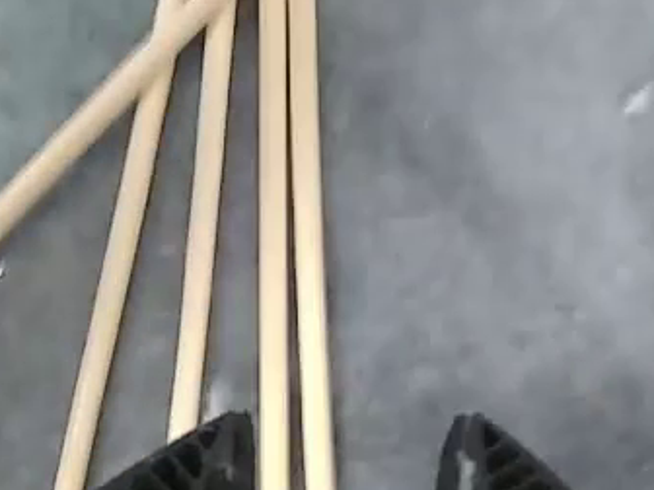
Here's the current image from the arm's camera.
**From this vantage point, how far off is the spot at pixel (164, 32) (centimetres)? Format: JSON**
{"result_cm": 18.4}

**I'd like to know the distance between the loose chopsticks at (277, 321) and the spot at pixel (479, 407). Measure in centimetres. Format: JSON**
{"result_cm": 4.6}

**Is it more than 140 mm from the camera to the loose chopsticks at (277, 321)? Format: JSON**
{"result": true}

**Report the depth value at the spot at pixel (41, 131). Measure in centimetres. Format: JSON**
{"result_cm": 18.5}

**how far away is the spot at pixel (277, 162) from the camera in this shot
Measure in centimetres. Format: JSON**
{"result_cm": 18.4}

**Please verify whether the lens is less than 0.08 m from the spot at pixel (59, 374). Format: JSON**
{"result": false}

